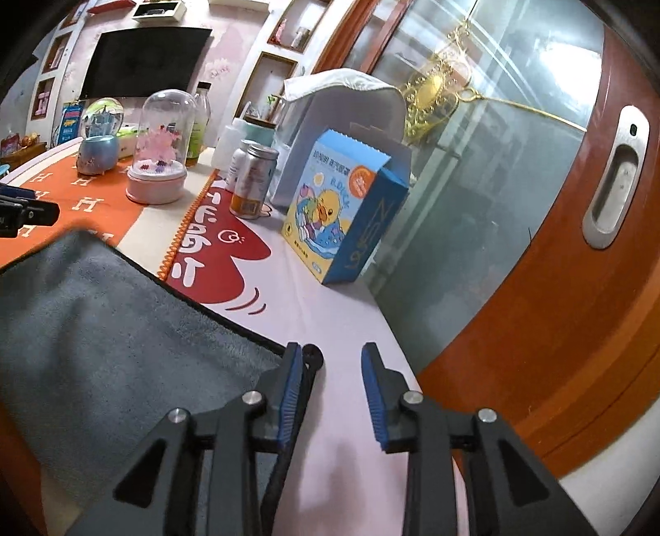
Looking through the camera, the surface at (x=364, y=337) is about 276 mm away.
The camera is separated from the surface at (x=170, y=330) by 167 mm.
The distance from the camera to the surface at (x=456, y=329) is 311 mm.
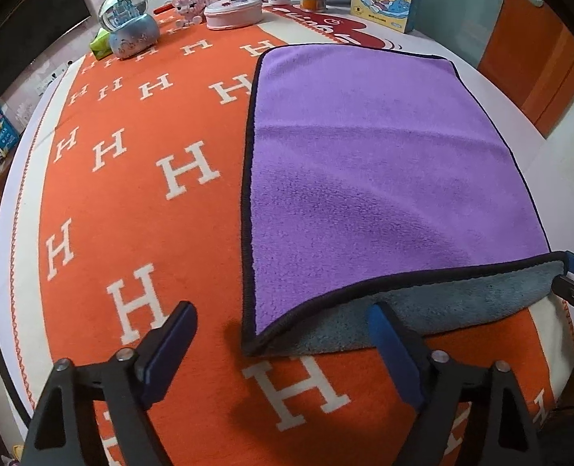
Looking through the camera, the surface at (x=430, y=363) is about 65 mm away.
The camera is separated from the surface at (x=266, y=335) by 108 mm.
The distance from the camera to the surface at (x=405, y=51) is 277 mm.
